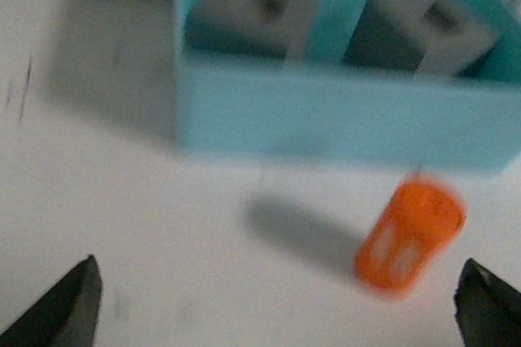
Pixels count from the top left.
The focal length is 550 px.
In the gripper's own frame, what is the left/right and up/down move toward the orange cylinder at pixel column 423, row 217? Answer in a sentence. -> The gripper should go 11.2cm to the right and 12.5cm down.
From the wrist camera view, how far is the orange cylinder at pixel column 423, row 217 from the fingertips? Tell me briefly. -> 24.5cm, roughly.
